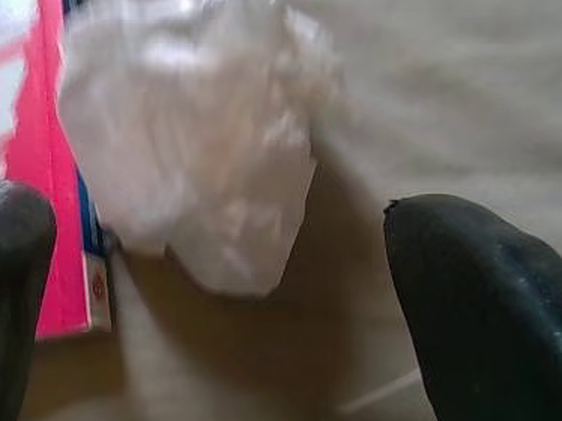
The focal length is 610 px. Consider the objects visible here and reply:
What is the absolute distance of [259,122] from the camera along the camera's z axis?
0.13m

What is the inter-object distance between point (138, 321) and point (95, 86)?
0.189ft

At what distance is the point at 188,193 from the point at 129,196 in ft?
0.04

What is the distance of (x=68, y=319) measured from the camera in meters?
0.13

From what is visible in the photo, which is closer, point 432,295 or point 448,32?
point 432,295

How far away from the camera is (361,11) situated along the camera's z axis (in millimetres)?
173

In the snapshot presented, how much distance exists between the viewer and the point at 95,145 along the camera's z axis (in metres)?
0.12

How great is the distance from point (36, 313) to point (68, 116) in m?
0.04

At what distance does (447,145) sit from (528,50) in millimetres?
37

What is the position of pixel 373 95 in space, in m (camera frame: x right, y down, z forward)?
(0.024, -0.030, 0.164)

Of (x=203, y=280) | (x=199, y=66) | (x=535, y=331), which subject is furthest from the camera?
(x=203, y=280)

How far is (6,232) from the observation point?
0.244 feet

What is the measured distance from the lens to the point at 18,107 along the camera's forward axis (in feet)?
0.48

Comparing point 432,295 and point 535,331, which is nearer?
point 535,331

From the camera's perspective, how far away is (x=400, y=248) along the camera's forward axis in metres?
0.10

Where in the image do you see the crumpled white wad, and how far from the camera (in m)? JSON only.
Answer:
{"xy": [196, 122], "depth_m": 0.121}

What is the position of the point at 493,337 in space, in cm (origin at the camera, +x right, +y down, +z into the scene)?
(2.4, 1.4, 7.3)

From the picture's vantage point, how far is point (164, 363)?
141mm
